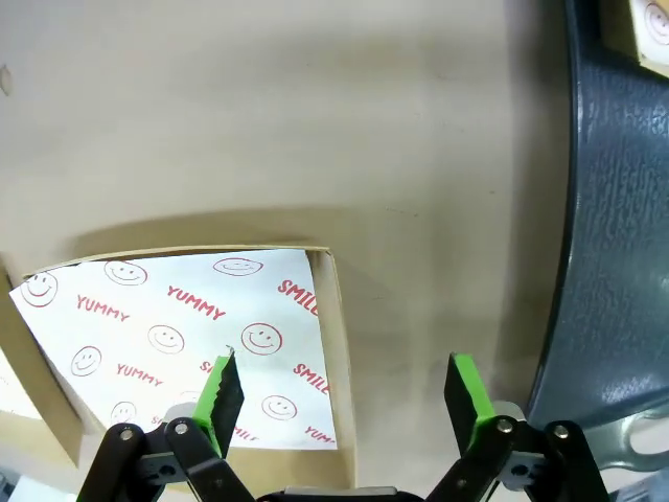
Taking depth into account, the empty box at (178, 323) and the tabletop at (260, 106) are 10.0 cm apart.
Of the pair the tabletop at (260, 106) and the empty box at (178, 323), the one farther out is the empty box.
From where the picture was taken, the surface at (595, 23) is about 9.4 cm away.
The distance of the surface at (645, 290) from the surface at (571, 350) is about 4.9 cm.
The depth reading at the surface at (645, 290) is 13.8 cm.
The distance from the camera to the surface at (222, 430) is 11.2 cm.
